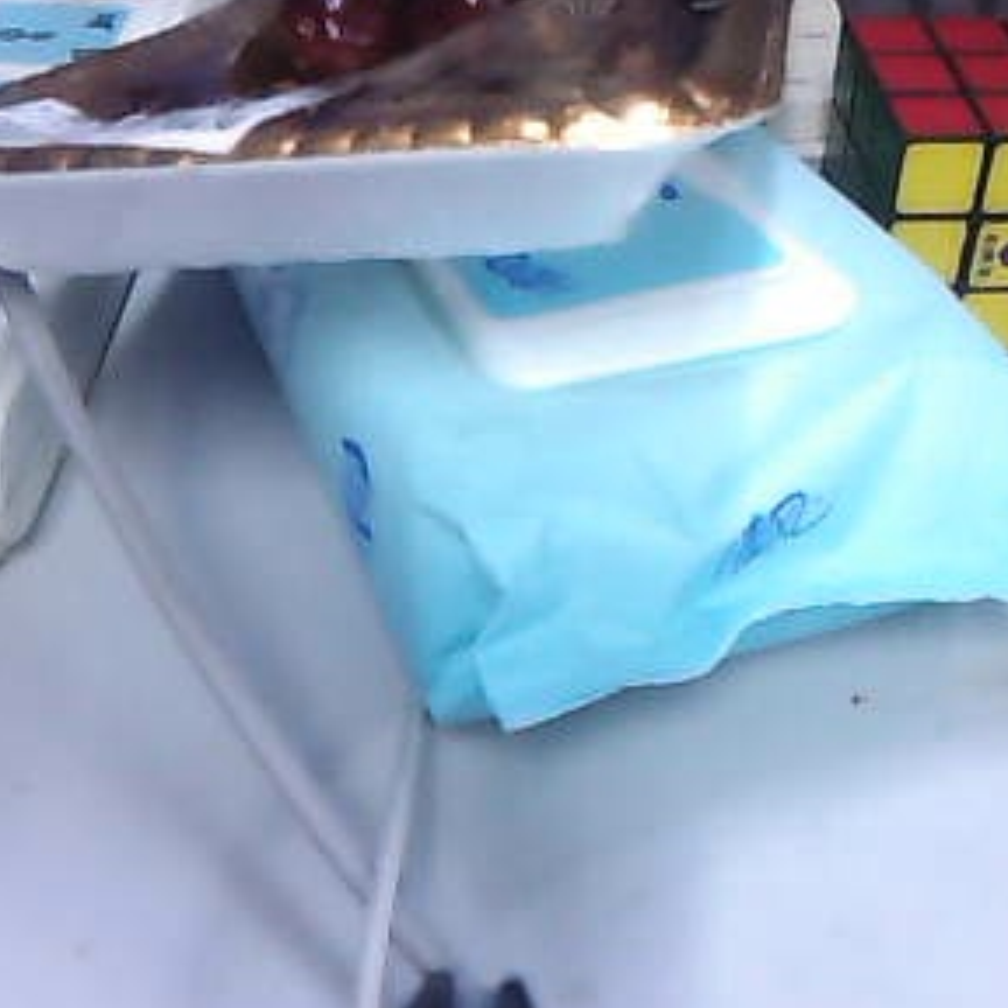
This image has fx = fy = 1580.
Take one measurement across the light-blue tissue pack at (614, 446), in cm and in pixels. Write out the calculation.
Physical span ≈ 11.4 cm
Edge pixels: (350, 520), (990, 341)
Span in the image = sqrt((990 - 350)^2 + (520 - 341)^2) = 665 px
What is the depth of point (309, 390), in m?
0.279
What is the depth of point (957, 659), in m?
0.281
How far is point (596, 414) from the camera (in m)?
0.262
